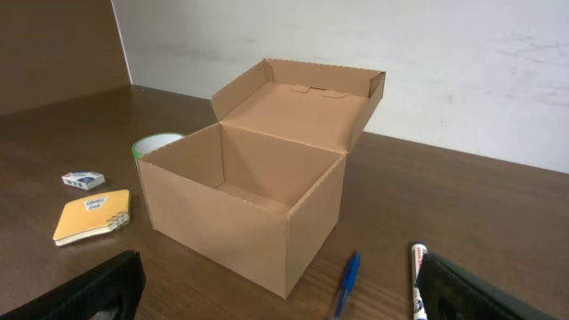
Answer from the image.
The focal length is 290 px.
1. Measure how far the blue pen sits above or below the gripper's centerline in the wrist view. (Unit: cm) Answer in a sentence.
I'd say 16.0 cm down.
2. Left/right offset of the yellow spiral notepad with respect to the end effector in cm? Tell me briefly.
Best guess: 24.4 cm to the left.
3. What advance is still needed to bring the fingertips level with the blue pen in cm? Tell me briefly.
Estimated 14.1 cm.
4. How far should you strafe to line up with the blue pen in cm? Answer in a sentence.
It's 6.4 cm to the right.
